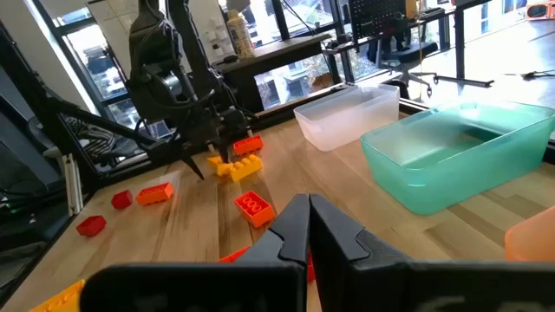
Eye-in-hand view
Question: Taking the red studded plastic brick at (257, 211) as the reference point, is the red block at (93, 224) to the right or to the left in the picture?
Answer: Left

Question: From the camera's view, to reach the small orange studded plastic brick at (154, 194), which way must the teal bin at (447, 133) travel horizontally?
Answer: Left

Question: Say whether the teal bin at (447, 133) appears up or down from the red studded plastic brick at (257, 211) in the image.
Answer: Up

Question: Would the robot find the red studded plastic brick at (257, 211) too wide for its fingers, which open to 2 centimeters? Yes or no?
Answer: Yes

